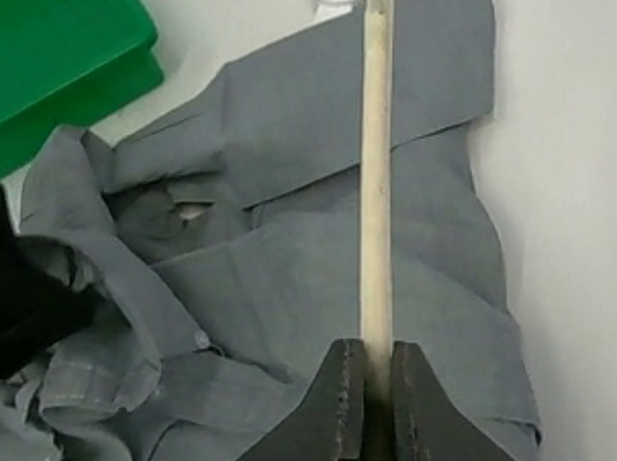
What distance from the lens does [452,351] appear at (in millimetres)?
447

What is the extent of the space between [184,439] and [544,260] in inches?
10.04

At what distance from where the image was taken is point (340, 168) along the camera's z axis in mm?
548

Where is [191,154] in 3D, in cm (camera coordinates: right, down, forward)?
(-8.0, -5.3, 57.0)

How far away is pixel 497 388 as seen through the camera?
42.4 cm

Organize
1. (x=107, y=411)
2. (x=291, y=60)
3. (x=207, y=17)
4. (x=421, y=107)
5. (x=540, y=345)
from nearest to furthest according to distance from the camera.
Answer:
(x=107, y=411)
(x=540, y=345)
(x=421, y=107)
(x=291, y=60)
(x=207, y=17)

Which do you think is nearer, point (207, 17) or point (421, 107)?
point (421, 107)

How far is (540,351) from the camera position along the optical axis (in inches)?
19.21

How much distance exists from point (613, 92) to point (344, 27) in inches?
8.29

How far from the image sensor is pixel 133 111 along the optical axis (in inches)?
26.15

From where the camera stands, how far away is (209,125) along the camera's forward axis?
0.58 m

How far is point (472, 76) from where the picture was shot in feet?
1.90

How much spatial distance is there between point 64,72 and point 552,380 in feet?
1.56

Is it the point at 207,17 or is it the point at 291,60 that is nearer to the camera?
the point at 291,60

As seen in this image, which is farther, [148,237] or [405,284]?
[148,237]

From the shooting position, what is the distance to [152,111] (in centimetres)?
66.0

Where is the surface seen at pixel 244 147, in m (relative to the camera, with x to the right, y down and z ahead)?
(-0.043, -0.056, 0.559)

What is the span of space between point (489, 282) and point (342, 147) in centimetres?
13.9

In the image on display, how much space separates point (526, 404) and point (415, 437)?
1.135 ft

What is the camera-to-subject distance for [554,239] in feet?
1.71

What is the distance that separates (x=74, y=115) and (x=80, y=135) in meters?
0.04

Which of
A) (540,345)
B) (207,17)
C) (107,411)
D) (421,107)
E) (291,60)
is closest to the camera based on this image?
(107,411)

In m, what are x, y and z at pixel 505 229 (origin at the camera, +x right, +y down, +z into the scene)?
(0.134, -0.001, 0.535)
